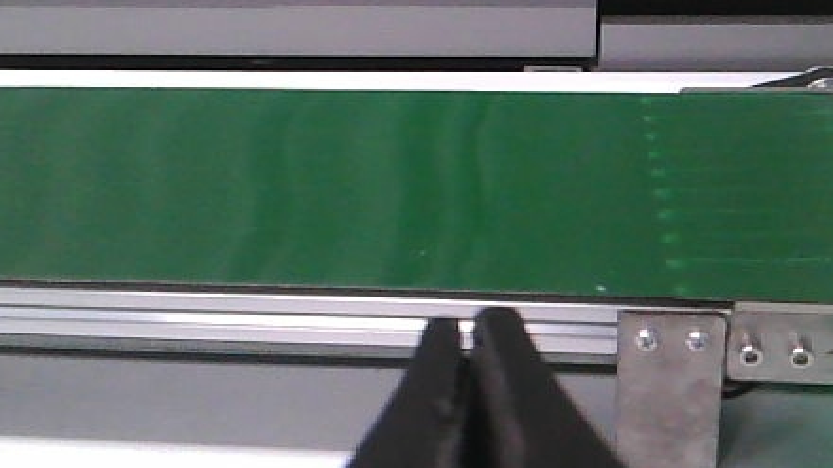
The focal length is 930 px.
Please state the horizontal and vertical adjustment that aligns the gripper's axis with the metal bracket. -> Right 6.5 cm, down 11.6 cm
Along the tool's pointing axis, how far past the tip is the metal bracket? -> 15.9 cm
